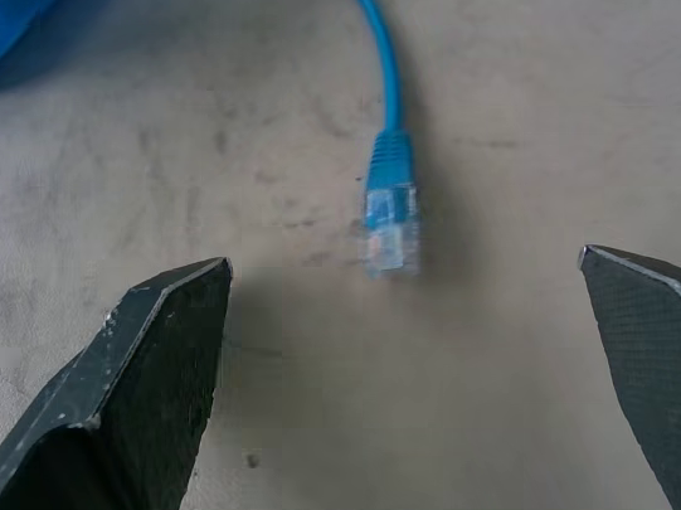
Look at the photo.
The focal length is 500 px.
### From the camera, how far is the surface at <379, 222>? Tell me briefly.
The estimated depth of the surface at <379, 222> from the camera is 10.6 cm.

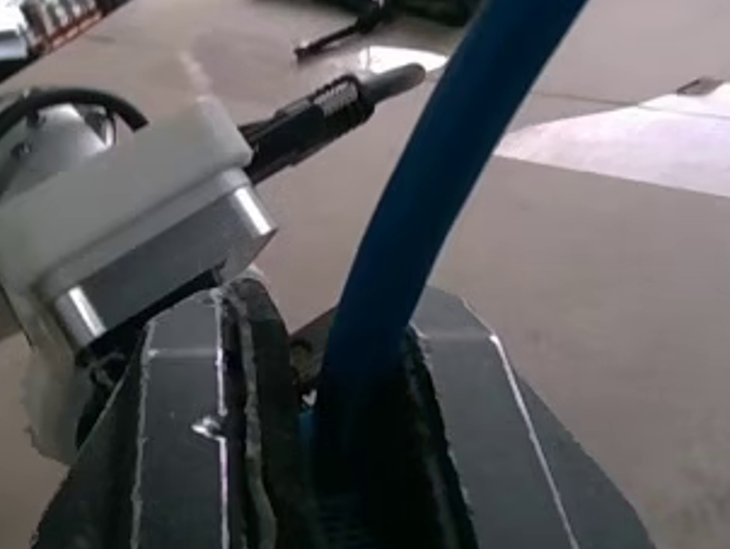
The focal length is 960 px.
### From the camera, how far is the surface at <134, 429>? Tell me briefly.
The estimated depth of the surface at <134, 429> from the camera is 6.8 cm.

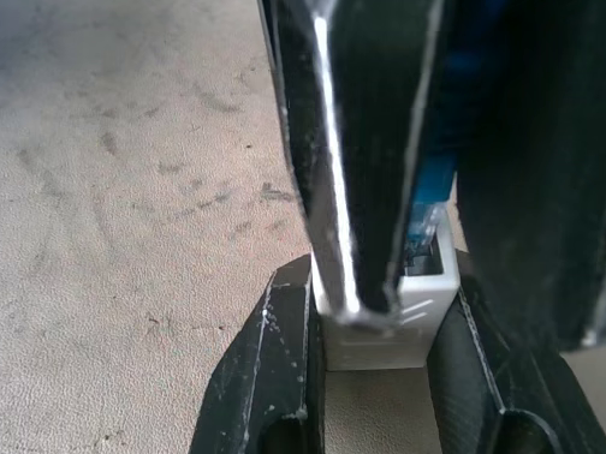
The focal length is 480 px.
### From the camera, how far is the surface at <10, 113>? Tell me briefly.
The estimated depth of the surface at <10, 113> from the camera is 12.8 cm.

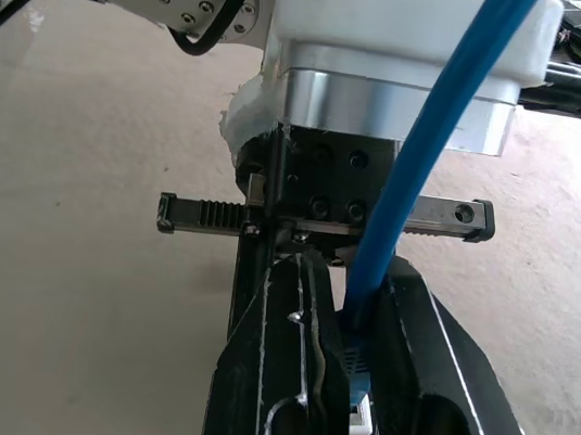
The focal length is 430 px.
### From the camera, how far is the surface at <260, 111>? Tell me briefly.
The estimated depth of the surface at <260, 111> from the camera is 11.7 cm.

